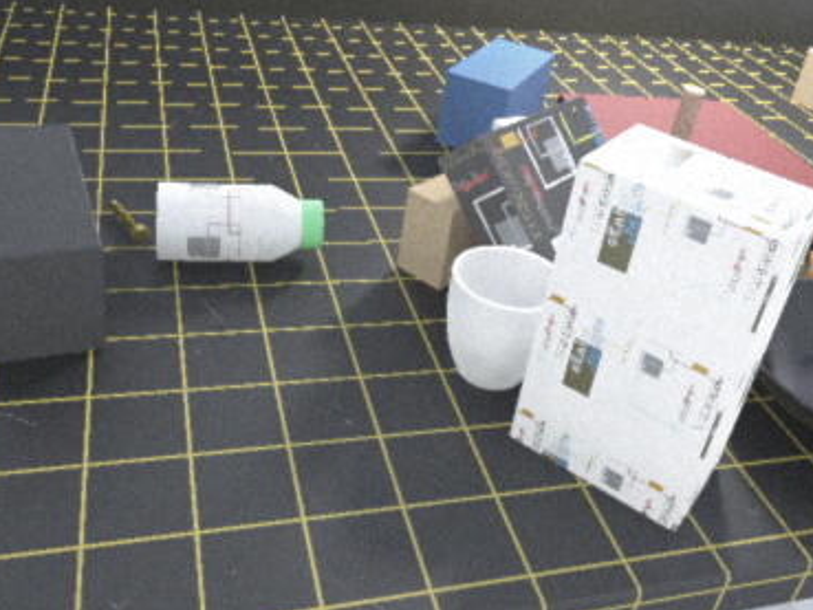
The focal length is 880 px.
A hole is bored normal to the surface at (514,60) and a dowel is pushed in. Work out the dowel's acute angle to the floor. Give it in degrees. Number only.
90
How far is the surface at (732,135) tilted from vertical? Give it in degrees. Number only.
90
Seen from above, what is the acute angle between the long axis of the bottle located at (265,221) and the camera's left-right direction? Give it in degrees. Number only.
11
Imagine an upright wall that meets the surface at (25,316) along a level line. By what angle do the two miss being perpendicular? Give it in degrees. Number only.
90
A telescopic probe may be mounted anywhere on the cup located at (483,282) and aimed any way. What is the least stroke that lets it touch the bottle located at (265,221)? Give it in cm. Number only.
10
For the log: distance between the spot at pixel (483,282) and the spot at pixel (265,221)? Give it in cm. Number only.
13
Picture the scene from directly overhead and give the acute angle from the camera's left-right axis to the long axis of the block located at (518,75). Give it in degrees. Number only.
64
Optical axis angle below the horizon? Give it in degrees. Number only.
35
